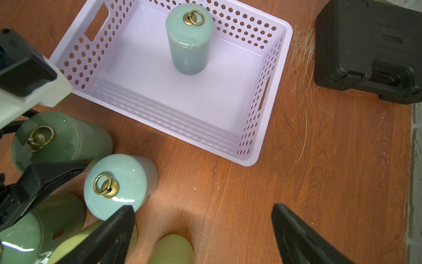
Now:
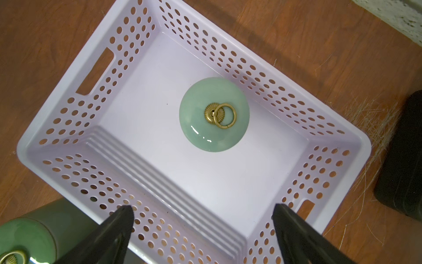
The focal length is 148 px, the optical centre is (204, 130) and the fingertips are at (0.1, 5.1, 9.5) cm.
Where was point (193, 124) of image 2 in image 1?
[177, 28]
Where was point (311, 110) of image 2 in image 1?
[253, 19]
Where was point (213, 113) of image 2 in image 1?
[189, 17]
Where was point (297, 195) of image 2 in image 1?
[260, 90]
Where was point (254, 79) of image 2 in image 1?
[212, 13]
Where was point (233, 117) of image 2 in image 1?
[202, 18]
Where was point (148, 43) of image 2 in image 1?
[131, 11]
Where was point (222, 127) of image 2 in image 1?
[197, 24]
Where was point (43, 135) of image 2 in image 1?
[62, 65]
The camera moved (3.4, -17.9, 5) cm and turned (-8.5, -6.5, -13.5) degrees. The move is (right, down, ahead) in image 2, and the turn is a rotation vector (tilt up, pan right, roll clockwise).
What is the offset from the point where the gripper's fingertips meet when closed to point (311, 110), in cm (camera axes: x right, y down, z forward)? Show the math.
In image 1: (253, 19)
Lens distortion: small, but non-square pixels can throw off triangulation
Depth ≈ 18.4 cm
Right of the camera ≈ 13.4 cm
Down from the camera ≈ -2.2 cm
From the fingertips = (right, down, depth) − fingertips = (13.4, -2.2, 18.4) − (0.1, 5.1, 9.5) = (13.3, -7.3, 8.9) cm
Between the fingers? no
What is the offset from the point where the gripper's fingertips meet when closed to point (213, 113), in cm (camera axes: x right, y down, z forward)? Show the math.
In image 1: (189, 17)
Lens distortion: small, but non-square pixels can throw off triangulation
Depth ≈ 15.3 cm
Right of the camera ≈ 1.0 cm
Down from the camera ≈ -1.6 cm
From the fingertips = (right, down, depth) − fingertips = (1.0, -1.6, 15.3) − (0.1, 5.1, 9.5) = (0.9, -6.7, 5.8) cm
Between the fingers? no
